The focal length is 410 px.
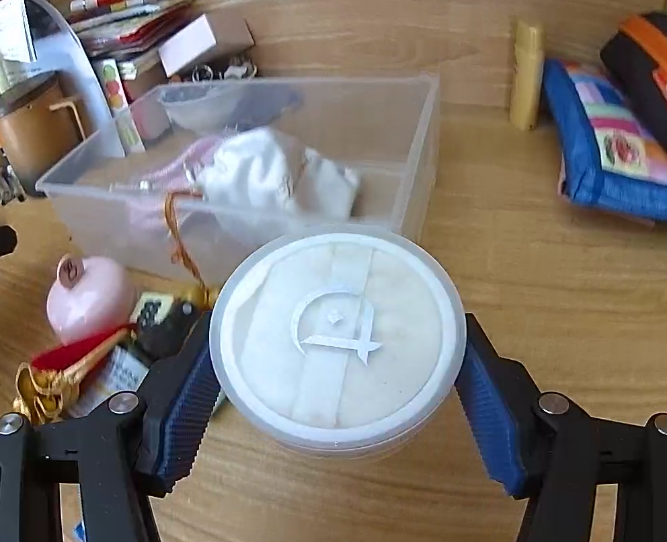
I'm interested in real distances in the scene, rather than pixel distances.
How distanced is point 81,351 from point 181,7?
1.245 ft

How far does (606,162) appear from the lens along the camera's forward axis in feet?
0.687

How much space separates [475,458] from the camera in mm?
166

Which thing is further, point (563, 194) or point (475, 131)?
point (475, 131)

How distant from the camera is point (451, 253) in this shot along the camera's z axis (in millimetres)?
254

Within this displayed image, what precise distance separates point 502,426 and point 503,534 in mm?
110

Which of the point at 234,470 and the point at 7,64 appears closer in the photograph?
the point at 234,470

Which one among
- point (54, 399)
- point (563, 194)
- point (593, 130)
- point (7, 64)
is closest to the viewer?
point (54, 399)

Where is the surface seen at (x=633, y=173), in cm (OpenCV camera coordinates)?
(18.7, -5.4, 20.5)

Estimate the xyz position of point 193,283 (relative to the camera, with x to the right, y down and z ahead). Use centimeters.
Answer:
(-8.9, 0.9, 25.8)

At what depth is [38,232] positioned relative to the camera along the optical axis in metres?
0.323

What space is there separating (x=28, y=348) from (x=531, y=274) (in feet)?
1.103

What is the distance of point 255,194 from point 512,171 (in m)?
0.209

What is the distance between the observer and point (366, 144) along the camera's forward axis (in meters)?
0.317

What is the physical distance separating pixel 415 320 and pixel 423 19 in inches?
13.76

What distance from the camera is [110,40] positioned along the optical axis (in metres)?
0.311

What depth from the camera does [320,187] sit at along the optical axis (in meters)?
0.258

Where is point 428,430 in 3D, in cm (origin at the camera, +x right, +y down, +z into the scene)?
(4.3, 7.5, 17.9)

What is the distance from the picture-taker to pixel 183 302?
0.220 metres

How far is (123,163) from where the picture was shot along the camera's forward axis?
12.46 inches

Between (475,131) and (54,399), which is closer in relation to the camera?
(54,399)

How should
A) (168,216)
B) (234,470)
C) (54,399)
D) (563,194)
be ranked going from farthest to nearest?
(563,194)
(168,216)
(234,470)
(54,399)

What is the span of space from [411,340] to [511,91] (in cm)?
36.6
